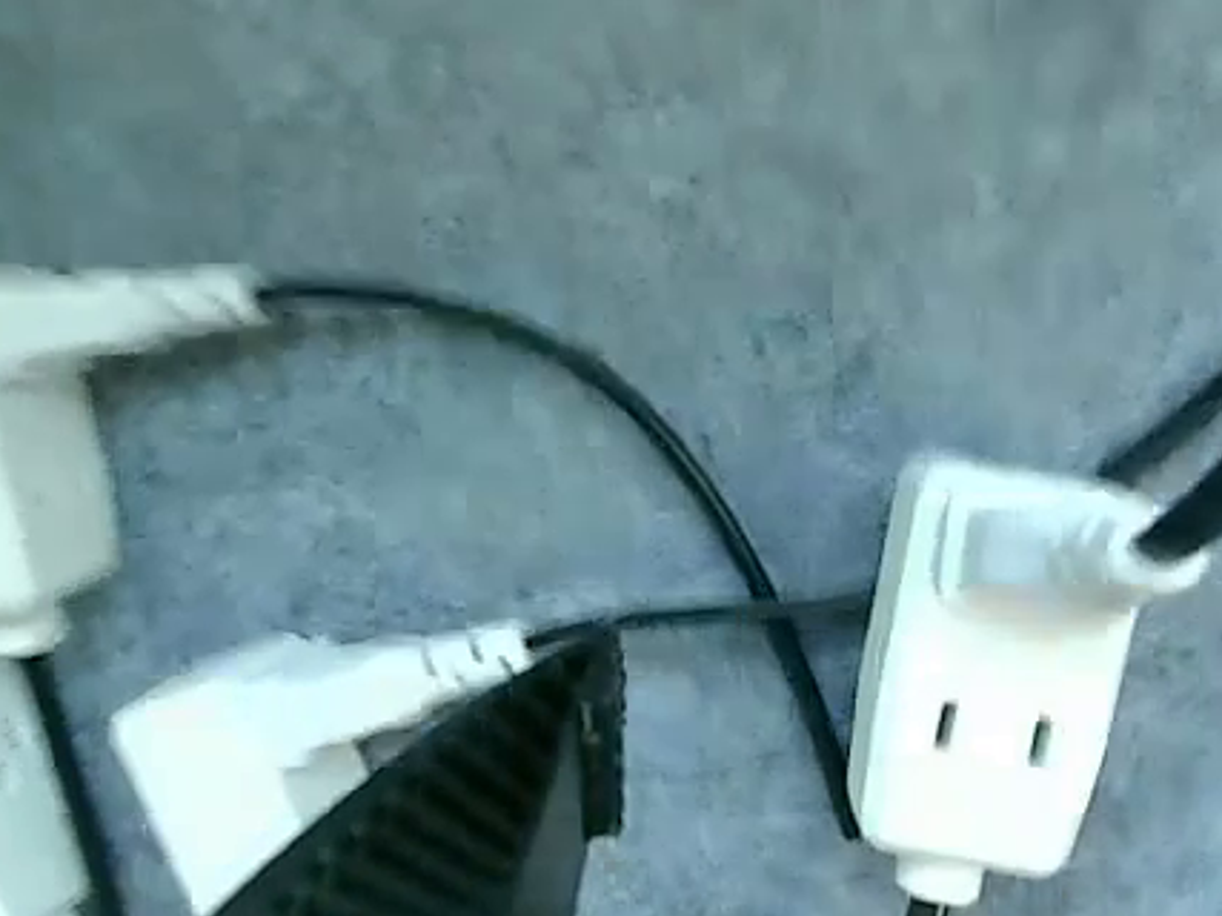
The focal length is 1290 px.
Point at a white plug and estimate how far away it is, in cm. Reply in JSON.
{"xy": [1011, 593], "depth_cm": 15.1}
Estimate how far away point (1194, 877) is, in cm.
18.4
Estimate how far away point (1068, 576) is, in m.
0.140
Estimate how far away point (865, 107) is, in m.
0.172
